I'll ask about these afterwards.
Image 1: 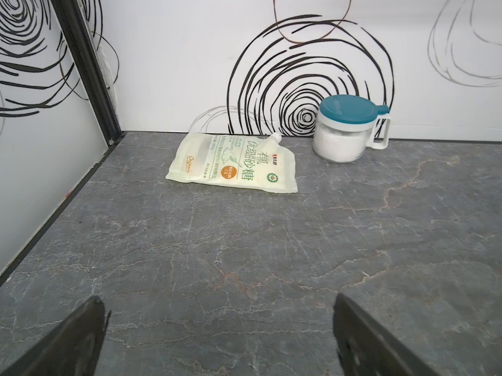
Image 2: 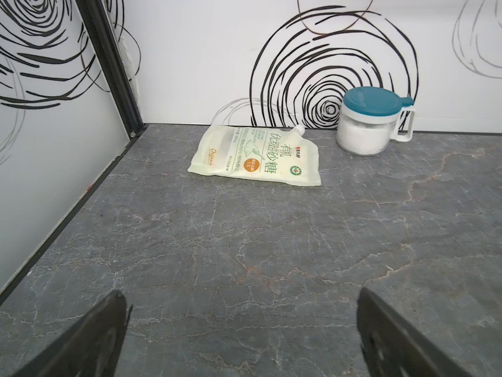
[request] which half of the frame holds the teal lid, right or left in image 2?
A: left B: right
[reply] B
